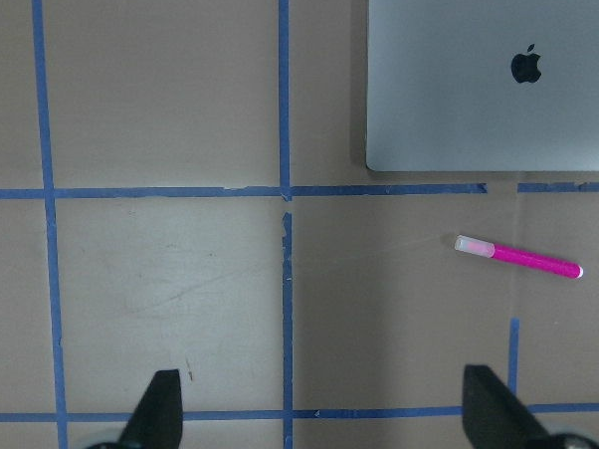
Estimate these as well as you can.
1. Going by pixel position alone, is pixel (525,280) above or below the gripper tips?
In the 2D image, pixel (525,280) is above the gripper tips.
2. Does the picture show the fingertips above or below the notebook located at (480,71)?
The fingertips appear below the notebook located at (480,71) in the picture.
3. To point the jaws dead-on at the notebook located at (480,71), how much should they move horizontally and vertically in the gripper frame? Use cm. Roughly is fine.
Shift 18 centimeters right and 16 centimeters up.
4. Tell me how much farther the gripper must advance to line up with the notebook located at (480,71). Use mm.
Approximately 309 millimeters.
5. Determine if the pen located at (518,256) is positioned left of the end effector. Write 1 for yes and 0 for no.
0
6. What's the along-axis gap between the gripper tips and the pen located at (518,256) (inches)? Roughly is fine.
Close to 12 inches.
